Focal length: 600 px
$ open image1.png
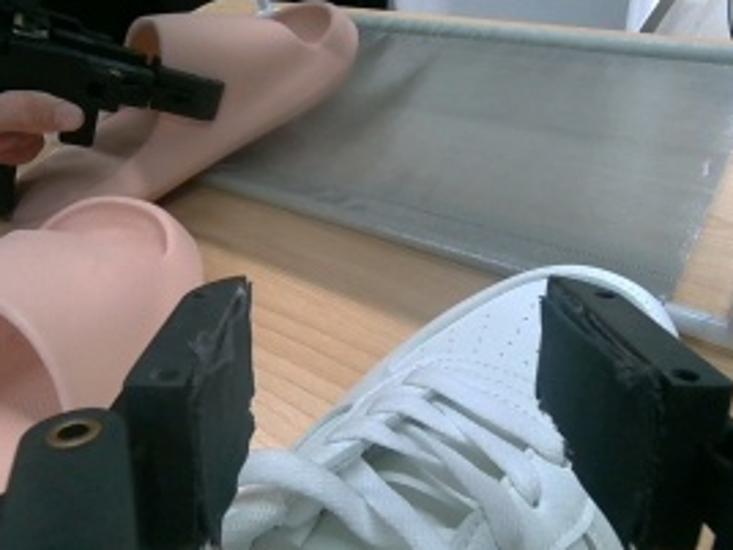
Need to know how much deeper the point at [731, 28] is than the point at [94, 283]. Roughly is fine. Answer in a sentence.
Along the optical axis, the point at [731, 28] is offset behind the point at [94, 283] by 59 in.
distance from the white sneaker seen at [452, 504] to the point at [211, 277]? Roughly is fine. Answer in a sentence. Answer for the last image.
The Euclidean distance from the white sneaker seen at [452, 504] to the point at [211, 277] measures 9 in.
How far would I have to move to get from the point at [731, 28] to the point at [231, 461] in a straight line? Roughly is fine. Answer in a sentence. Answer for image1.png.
The point at [731, 28] and the point at [231, 461] are 83 in apart.
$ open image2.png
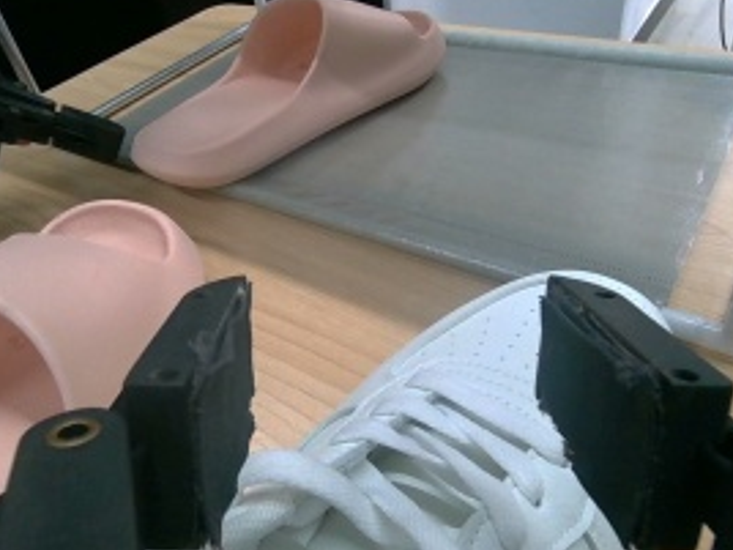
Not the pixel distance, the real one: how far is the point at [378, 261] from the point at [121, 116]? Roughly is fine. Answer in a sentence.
Taking depth into account, the point at [378, 261] and the point at [121, 116] are 12 in apart.
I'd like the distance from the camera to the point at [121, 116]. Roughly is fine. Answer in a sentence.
The camera is separated from the point at [121, 116] by 19 in.
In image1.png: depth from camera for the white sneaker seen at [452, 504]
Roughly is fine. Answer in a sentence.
Measured from the camera, the white sneaker seen at [452, 504] is 5 in away.
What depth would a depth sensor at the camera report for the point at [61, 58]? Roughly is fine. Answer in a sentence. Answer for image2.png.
Relative to the camera, the point at [61, 58] sits at a depth of 46 in.
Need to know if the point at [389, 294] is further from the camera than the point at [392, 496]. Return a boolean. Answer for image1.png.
true
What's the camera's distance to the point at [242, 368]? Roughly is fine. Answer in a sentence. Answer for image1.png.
The range from the camera to the point at [242, 368] is 4 in.
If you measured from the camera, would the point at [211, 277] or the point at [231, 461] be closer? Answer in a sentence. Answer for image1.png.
Between the point at [211, 277] and the point at [231, 461], the one that comes first in depth is the point at [231, 461].
